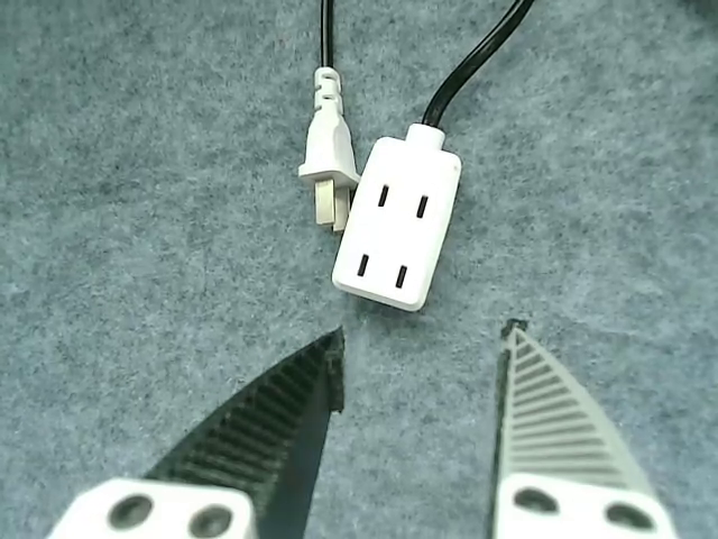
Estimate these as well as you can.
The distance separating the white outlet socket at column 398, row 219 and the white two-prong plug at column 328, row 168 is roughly 2.6 centimeters.
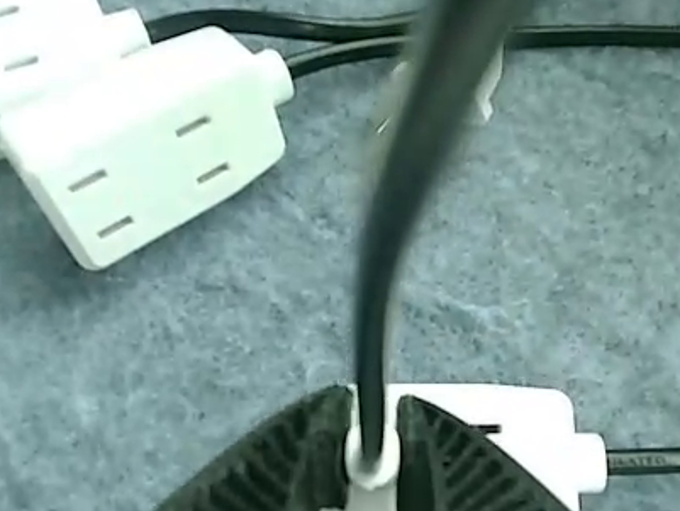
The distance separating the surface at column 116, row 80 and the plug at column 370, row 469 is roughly 8.7 centimeters.
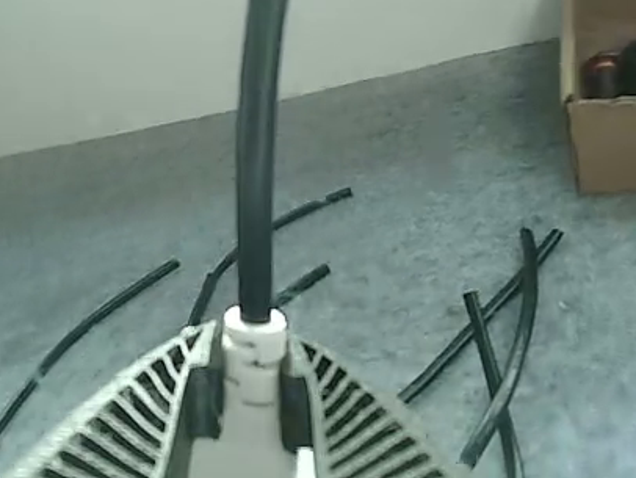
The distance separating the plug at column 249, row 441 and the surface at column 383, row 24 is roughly 35.9 centimeters.
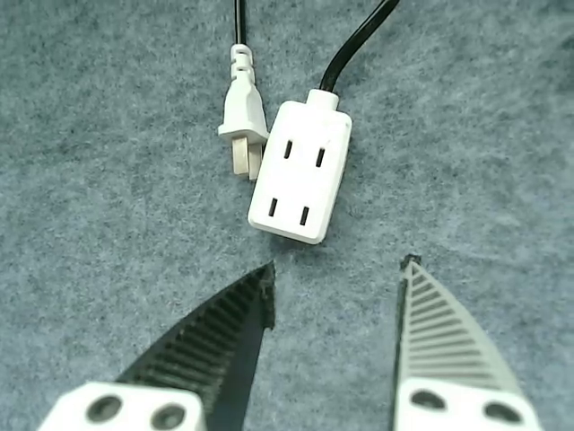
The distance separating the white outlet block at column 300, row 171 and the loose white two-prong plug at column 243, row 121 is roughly 2.8 centimeters.
